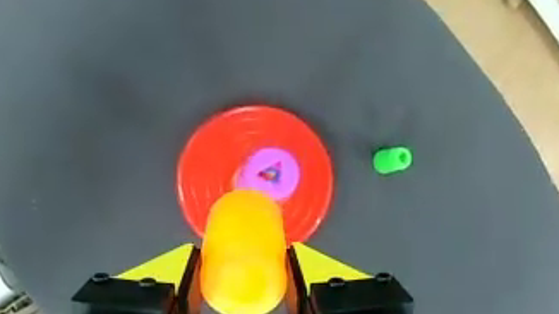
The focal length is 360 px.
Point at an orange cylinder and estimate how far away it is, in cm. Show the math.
Position in the image: (242, 254)
Opposite edges: (201, 254), (285, 254)
Size in pixels = 285 - 201 = 84 px
Actual size: about 2.6 cm
Depth = focal length * actual size / size in pixels = 360 * 2.6 / 84 = 11.1 cm
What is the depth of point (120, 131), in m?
0.406
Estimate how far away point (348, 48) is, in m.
0.441
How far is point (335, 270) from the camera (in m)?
0.096
